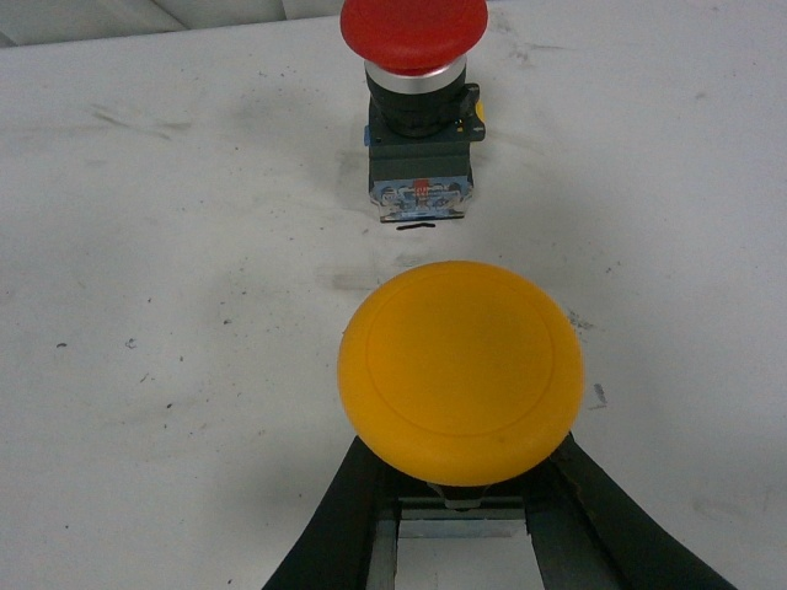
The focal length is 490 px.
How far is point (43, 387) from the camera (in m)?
0.166
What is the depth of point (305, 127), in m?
0.211
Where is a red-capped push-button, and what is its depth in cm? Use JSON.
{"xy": [411, 37], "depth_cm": 12.2}
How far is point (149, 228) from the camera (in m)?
0.193
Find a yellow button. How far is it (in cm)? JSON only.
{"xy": [460, 357], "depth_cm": 7.1}
